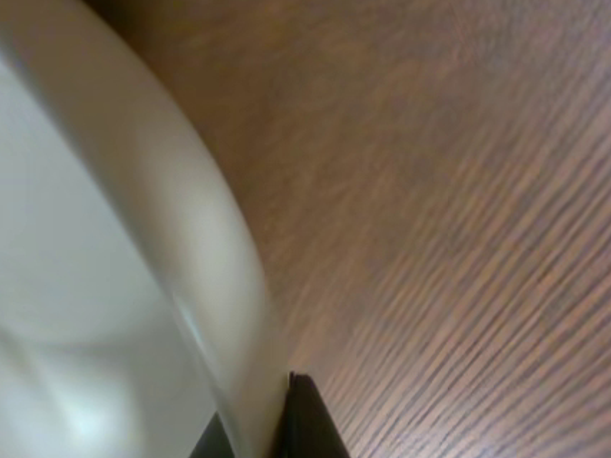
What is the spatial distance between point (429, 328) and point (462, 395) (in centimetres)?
2.4

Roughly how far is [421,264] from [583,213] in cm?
3.5

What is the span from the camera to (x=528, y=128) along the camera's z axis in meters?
0.099

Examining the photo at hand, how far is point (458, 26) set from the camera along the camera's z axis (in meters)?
0.093

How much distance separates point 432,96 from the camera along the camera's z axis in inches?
3.95

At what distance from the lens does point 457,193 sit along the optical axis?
10.8 centimetres

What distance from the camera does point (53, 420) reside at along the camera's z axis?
150 mm

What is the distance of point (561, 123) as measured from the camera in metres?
0.098

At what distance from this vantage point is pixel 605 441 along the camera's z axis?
0.423ft

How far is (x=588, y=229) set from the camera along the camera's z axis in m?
0.106

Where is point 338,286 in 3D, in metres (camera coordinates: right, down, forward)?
(0.009, 0.016, 0.126)

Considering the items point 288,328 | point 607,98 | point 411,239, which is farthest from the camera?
point 288,328

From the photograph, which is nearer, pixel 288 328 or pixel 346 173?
pixel 346 173

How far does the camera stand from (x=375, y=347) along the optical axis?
0.434 feet

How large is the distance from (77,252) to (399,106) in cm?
9.6

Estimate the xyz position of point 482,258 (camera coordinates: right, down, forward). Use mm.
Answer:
(42, 7, 114)

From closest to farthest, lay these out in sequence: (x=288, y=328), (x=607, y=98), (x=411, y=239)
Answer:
(x=607, y=98) → (x=411, y=239) → (x=288, y=328)

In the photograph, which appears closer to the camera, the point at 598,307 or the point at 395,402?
the point at 598,307

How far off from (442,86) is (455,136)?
0.011m

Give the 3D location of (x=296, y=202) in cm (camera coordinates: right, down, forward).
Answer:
(-0.2, -0.7, 11.8)

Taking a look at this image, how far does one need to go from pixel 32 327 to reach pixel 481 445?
0.474ft

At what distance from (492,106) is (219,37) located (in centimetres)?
6.1
